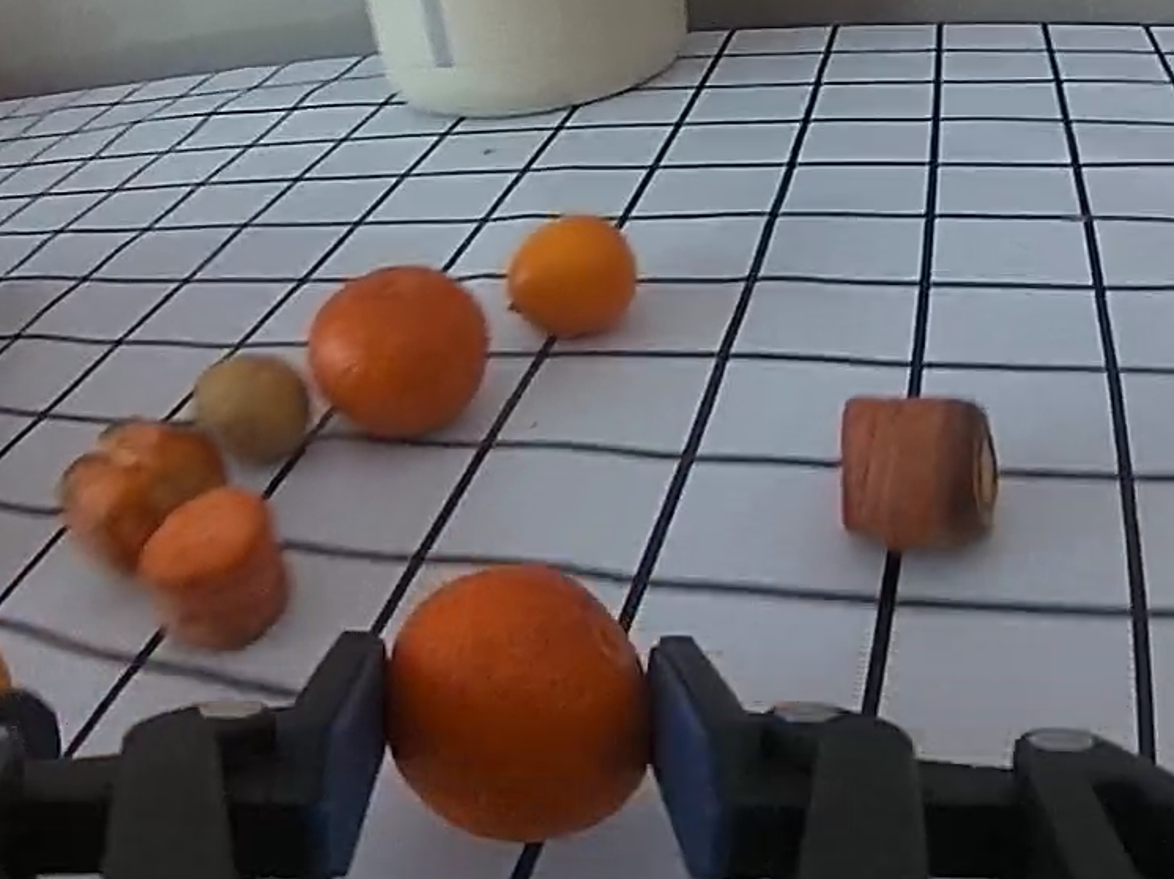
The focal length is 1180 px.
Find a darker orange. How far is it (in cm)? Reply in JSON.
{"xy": [517, 703], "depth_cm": 12.3}
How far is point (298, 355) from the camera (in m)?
0.326
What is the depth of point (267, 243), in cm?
40.2
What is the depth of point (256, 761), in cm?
9.7
